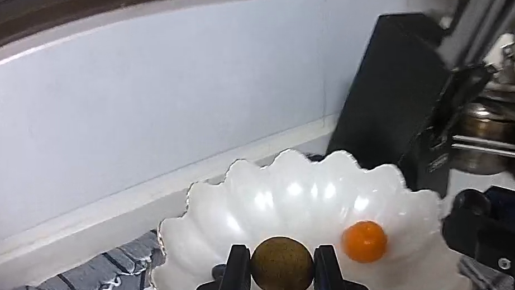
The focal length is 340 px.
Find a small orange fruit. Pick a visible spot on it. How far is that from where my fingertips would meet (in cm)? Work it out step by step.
Where the fingertips would meet: at (280, 257), depth ~ 13.1 cm
Small orange fruit: at (364, 242), depth ~ 33.1 cm
Ahead = object depth - fingertip depth = 33.1 - 13.1 = 20.0 cm
Right of the fingertips ~ 8.3 cm
Down from the fingertips ~ 4.0 cm
Straight-line distance = sqrt(ahead**2 + right**2 + down**2) = sqrt(20.0**2 + 8.3**2 + 4.0**2) = 22.0 cm
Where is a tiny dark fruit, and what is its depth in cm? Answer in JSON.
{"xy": [280, 260], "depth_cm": 11.4}
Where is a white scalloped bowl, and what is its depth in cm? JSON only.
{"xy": [296, 197], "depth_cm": 40.3}
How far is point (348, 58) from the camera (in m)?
0.486
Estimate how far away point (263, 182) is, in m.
0.397
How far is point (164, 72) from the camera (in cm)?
34.0
